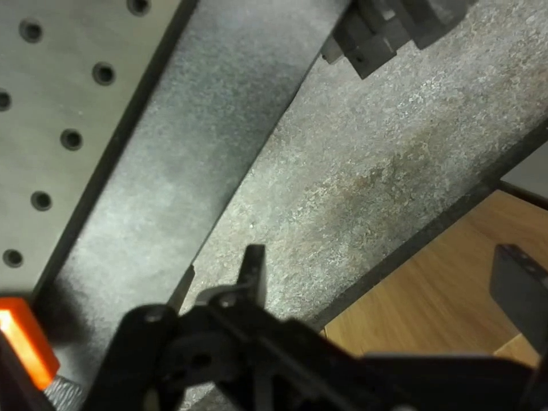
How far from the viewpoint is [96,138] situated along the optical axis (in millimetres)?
143

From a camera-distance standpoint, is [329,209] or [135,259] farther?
[329,209]

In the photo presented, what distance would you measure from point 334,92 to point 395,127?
15.2cm

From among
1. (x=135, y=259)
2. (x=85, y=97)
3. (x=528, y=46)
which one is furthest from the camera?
(x=528, y=46)

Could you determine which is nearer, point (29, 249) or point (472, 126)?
point (29, 249)

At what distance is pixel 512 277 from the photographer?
141mm

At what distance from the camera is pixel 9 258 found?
0.16 meters

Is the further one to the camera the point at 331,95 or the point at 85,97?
the point at 331,95

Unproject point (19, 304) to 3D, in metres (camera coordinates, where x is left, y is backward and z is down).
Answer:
(0.091, -0.156, 0.036)

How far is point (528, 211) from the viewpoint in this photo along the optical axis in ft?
2.32

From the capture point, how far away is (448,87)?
87.2 cm

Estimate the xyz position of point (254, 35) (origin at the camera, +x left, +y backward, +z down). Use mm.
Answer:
(6, -144, -58)

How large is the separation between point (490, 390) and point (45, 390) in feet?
0.57

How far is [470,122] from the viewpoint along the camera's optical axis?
2.925 ft

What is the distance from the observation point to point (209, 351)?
0.11 metres

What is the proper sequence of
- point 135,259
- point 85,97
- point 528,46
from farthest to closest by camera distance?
point 528,46 > point 135,259 > point 85,97

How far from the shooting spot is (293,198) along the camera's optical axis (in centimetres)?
92.9

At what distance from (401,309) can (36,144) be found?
2.305 feet

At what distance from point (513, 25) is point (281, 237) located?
0.66 m

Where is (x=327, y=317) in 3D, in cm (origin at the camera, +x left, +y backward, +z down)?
(-13.1, -100.7, 27.0)

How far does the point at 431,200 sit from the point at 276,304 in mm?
431

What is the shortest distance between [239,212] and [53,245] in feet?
2.57

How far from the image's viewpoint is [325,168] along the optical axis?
91.5 cm
